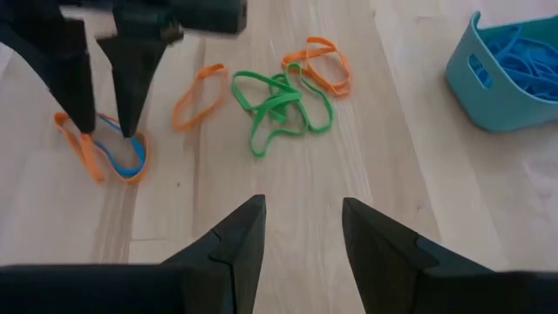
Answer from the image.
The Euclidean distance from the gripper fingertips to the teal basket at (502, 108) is 21 cm.
